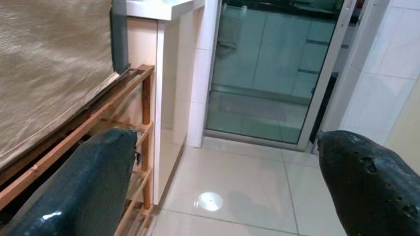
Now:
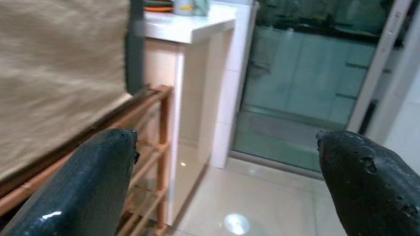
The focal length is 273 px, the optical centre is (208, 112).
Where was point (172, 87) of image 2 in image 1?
[154, 66]
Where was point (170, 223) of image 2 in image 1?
[156, 203]
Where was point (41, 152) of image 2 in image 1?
[43, 133]
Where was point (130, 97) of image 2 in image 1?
[117, 76]
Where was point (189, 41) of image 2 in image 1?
[170, 18]
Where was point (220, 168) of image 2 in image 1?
[196, 147]
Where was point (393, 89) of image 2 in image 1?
[351, 62]
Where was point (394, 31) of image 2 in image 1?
[351, 6]
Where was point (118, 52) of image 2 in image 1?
[105, 29]
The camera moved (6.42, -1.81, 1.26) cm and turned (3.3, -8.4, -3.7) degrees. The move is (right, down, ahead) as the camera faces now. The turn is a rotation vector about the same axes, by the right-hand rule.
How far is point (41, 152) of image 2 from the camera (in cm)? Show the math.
In image 1: (43, 133)
Lens distortion: small
Without the rotation = (43, 133) rotated by (-3.3, 8.4, 3.7) degrees = (91, 138)
Shift in x = 91 - 41 = 50 px
Pixels from centre = 91 - 208 = -117 px
Depth = (focal length * move right - pixels from centre * move ahead) / shift = (273 * 6.42 - (-117) * 1.26) / 50 = (1752.66 - (-147.42)) / 50 = 1900.08 / 50 = 38.0 cm
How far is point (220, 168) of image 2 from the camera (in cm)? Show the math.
In image 1: (196, 147)
Lens distortion: small
Without the rotation = (196, 147) rotated by (-3.3, 8.4, 3.7) degrees = (233, 164)
Shift in x = 233 - 220 = 13 px
Pixels from centre = 233 - 208 = 25 px
Depth = (focal length * move right - pixels from centre * move ahead) / shift = (273 * 6.42 - 25 * 1.26) / 13 = (1752.66 - 31.5) / 13 = 1721.16 / 13 = 132.4 cm
